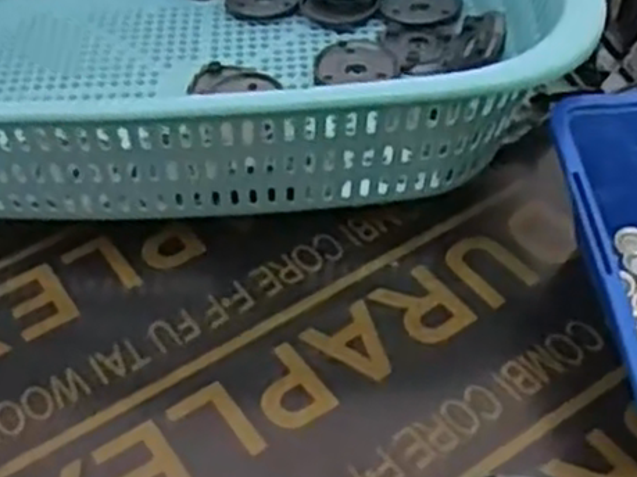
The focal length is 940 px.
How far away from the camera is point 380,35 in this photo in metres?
0.501

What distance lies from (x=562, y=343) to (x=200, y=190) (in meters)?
0.158

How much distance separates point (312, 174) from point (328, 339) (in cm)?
6.8

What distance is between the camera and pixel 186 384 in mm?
365

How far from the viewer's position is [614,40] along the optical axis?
0.479m

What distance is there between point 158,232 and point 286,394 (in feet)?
0.338

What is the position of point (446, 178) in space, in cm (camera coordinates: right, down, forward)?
(5.4, -2.6, 40.8)

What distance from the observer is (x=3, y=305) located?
0.392 meters

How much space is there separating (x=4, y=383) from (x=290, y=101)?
0.158m

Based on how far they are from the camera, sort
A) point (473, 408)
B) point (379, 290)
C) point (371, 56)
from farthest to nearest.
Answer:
point (371, 56)
point (379, 290)
point (473, 408)

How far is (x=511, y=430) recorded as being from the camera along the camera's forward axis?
0.352m

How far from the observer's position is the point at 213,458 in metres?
0.342

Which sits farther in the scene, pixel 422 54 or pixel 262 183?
pixel 422 54

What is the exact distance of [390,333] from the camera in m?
0.383

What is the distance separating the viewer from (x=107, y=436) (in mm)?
349

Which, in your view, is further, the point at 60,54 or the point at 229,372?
the point at 60,54

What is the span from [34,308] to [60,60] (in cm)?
17.3

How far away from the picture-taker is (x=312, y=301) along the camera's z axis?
39.4 cm

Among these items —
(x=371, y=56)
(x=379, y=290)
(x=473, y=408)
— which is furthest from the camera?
(x=371, y=56)

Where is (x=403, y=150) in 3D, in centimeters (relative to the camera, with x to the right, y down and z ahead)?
(3.4, -3.6, 38.5)

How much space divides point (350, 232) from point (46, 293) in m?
0.135

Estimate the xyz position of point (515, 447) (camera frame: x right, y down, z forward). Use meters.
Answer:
(0.070, 0.075, 0.347)
